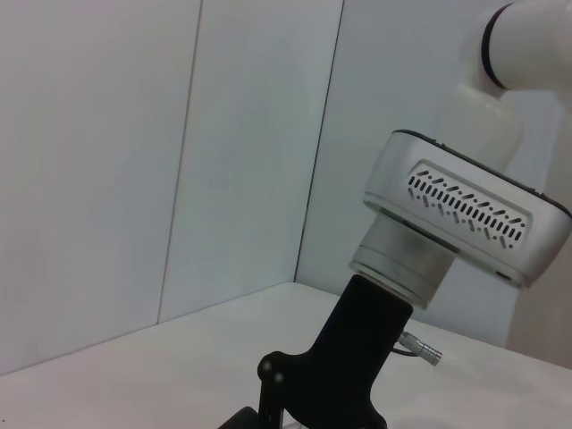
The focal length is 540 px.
I'm trying to figure out if the white table located at column 179, row 374 or pixel column 58, row 215 is closer to the camera. Which? Format: JSON
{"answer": "pixel column 58, row 215"}
How far back from the lens is pixel column 440, row 398, in millimetres? Format: JSON
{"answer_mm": 671}
is pixel column 228, row 61 behind pixel column 328, row 372 depth-wise
Format: JSON
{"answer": true}
